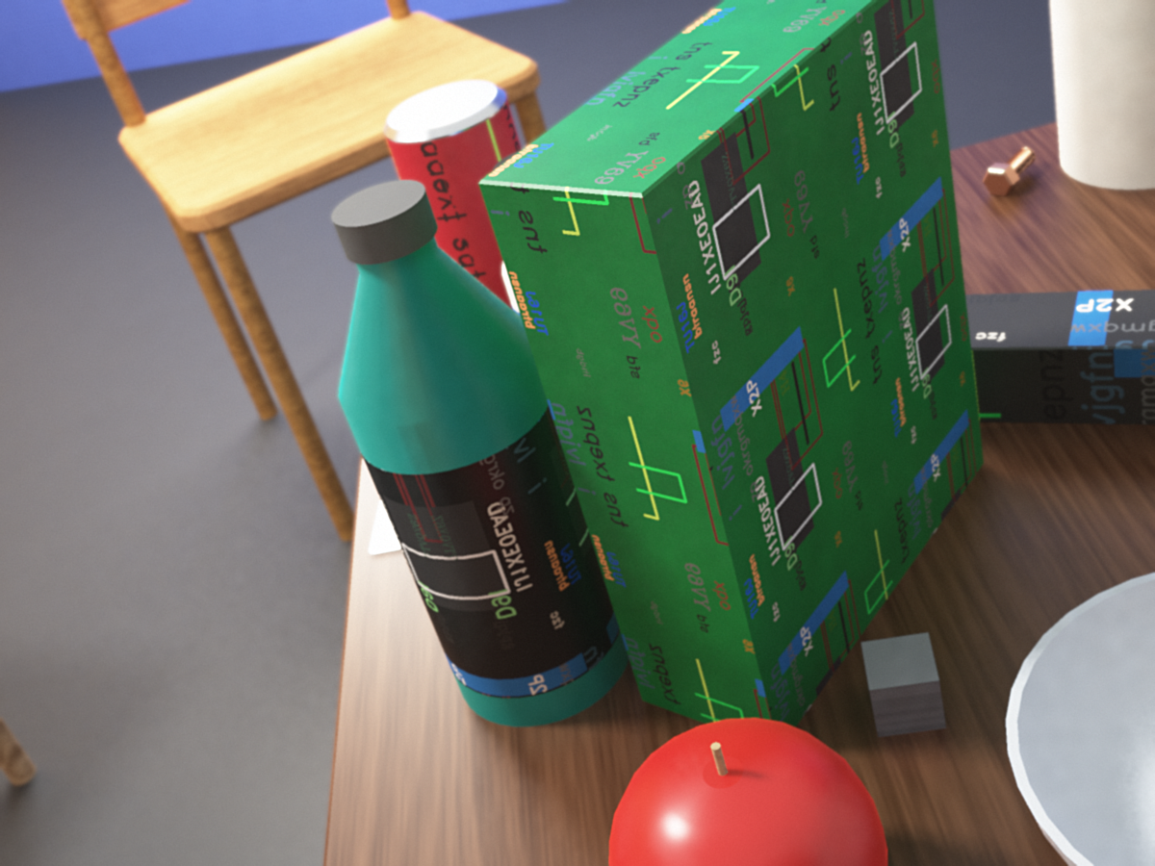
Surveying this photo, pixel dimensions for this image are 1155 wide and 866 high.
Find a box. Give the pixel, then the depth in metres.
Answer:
[752,338], 0.397 metres

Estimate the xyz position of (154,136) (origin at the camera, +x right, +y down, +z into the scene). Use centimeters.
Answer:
(-52.3, -36.7, 168.7)

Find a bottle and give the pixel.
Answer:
[472,470]

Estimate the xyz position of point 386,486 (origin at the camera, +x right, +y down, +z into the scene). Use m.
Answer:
(-0.062, 0.017, 0.446)

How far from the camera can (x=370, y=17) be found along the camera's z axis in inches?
138.44

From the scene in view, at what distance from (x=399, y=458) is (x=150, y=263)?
7.635ft

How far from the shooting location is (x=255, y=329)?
1518 mm

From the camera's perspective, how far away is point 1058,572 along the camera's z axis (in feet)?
1.615

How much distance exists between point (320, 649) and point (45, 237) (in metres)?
1.716

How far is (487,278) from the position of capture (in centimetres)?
72.1

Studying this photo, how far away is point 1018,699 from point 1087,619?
42mm

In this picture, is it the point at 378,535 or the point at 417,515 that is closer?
the point at 417,515

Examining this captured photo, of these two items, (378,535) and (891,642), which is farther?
(378,535)

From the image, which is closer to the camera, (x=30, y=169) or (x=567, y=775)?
(x=567, y=775)

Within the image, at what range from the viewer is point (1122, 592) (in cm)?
42.6

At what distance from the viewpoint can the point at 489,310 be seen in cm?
43.1

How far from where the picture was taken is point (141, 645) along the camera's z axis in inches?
63.63

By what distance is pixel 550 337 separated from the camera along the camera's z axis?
40.0cm

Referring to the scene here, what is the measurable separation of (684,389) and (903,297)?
0.127 metres
